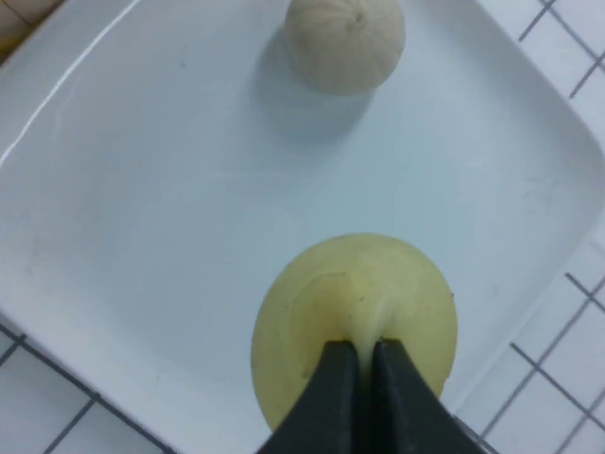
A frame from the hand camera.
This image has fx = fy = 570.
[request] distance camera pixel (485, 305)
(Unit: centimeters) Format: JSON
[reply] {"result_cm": 27.8}
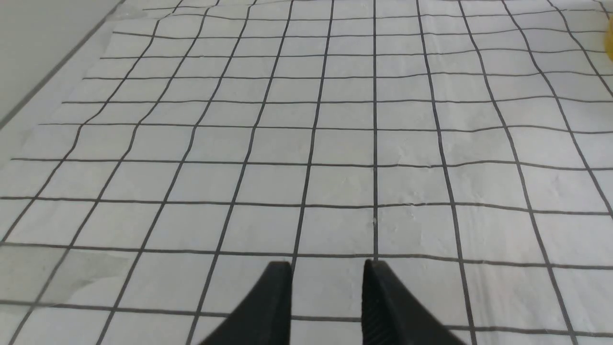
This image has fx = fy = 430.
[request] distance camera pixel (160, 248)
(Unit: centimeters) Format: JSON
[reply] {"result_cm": 26.6}
